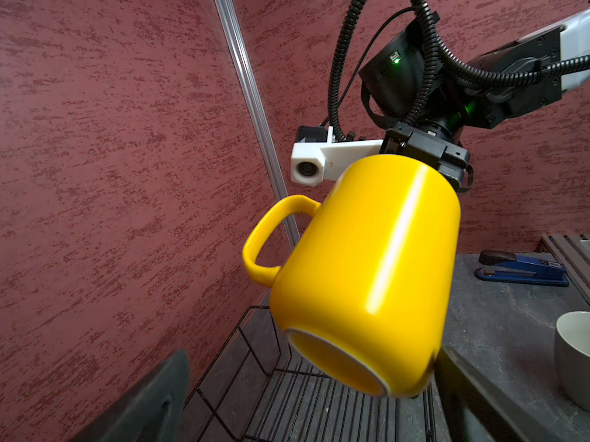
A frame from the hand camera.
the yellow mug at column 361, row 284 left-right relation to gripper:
Right.
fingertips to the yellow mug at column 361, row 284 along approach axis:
11 mm.
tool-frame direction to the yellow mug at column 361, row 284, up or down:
Up.
